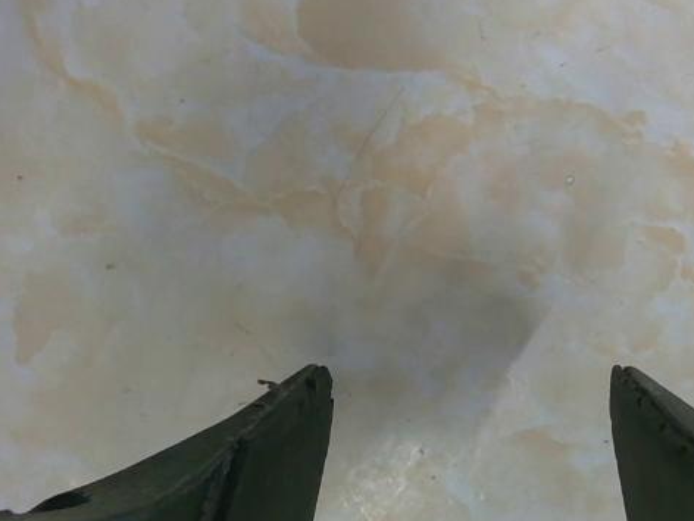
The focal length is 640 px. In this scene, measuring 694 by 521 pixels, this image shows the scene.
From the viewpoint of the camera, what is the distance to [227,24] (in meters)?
0.152

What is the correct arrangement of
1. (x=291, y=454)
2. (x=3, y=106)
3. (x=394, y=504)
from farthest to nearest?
(x=394, y=504), (x=3, y=106), (x=291, y=454)

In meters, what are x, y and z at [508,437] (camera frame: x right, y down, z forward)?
(0.045, 0.050, 0.171)

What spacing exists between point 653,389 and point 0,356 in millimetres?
139

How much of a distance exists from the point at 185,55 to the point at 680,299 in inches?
5.75

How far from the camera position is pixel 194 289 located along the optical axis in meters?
0.156

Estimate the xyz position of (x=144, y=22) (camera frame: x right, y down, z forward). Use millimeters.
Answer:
(-42, -51, 150)

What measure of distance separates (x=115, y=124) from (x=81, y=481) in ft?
0.268

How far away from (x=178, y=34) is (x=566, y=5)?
0.095 meters

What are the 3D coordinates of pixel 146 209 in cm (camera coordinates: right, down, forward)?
(-4.4, -1.1, 15.3)

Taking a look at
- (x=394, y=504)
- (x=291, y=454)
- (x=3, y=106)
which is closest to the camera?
(x=291, y=454)

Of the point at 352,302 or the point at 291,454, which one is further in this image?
the point at 352,302

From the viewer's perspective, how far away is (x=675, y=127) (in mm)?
169

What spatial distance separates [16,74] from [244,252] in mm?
58

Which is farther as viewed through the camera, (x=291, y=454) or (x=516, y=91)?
(x=516, y=91)

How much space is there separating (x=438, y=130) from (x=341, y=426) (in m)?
0.079

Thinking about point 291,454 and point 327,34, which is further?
point 327,34

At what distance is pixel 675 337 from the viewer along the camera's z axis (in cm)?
17.6

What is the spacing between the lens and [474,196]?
163 mm

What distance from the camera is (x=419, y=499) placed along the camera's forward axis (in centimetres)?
16.9

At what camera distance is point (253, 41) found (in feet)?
0.501

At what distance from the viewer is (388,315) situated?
163 millimetres

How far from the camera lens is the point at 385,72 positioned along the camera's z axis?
157 millimetres
